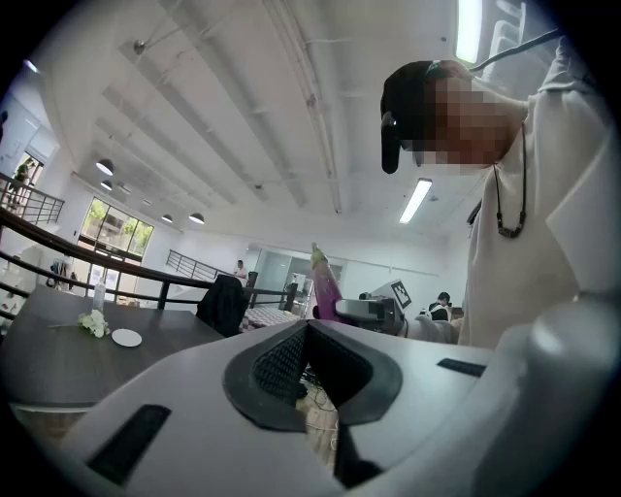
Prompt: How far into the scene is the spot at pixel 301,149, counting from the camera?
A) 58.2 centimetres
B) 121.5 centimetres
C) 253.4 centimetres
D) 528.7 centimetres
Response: C

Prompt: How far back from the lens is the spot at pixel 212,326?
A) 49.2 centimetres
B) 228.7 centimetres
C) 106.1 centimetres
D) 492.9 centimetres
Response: C

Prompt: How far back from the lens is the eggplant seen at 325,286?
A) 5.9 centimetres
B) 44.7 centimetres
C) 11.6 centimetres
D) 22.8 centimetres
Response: D

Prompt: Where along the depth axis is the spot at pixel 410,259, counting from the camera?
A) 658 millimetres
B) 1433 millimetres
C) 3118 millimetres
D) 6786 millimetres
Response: C

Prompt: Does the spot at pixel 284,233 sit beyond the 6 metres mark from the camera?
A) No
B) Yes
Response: A

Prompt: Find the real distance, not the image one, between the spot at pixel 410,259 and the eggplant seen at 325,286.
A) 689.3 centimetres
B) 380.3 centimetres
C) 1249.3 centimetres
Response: B

